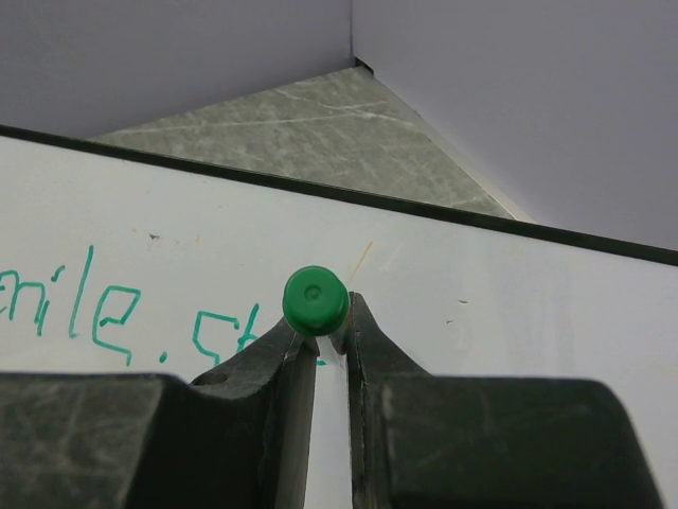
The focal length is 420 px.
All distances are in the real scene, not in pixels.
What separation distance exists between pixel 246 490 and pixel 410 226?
0.442 feet

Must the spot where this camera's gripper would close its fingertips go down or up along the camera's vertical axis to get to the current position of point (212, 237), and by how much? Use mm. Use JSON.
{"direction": "up", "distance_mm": 25}

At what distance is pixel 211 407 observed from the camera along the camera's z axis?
0.044 metres

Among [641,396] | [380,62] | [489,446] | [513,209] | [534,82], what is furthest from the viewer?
[380,62]

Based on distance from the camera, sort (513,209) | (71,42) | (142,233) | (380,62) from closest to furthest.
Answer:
(142,233), (513,209), (71,42), (380,62)

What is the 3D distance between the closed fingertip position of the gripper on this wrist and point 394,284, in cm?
4.2

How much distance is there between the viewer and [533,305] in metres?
0.171

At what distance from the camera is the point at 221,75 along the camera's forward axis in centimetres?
63.3

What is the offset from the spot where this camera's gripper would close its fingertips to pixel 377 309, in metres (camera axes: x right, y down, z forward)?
(0.019, 0.007, 0.034)

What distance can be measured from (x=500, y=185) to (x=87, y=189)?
42.8cm

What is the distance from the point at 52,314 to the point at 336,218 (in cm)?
15.3

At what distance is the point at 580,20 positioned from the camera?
0.345 m

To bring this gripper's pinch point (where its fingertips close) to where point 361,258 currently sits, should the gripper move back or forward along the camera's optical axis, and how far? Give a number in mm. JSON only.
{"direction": "forward", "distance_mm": 35}

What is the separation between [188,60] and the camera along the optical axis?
596mm

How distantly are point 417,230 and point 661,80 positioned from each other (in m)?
0.269

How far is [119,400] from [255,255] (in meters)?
0.161

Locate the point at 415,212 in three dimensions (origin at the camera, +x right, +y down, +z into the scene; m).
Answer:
(0.030, -0.017, 0.181)

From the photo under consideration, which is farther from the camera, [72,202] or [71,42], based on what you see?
[71,42]

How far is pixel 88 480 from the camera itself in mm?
30

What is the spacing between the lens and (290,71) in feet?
2.236

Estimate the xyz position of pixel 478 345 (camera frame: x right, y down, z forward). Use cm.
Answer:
(5.5, 3.9, 17.4)

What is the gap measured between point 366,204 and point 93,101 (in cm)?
56.1

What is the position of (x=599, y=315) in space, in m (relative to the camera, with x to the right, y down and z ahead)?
(0.102, 0.026, 0.167)

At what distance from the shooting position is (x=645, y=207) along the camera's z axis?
0.354 meters

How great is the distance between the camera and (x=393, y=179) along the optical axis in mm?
501

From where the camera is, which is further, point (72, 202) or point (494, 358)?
point (72, 202)

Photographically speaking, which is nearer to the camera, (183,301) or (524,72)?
(183,301)
